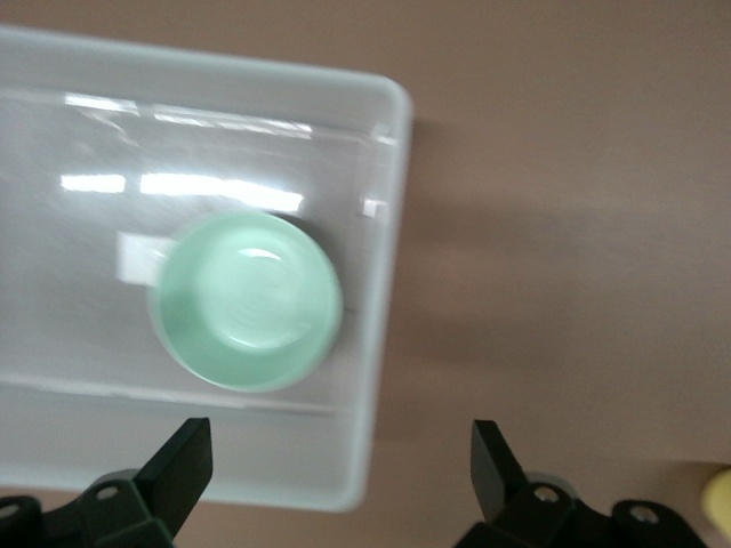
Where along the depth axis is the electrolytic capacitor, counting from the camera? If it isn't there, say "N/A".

N/A

Where in the image do you see a bowl, and how far from the camera (in cm)? If it isn't there, say "N/A".

(247, 300), 33 centimetres

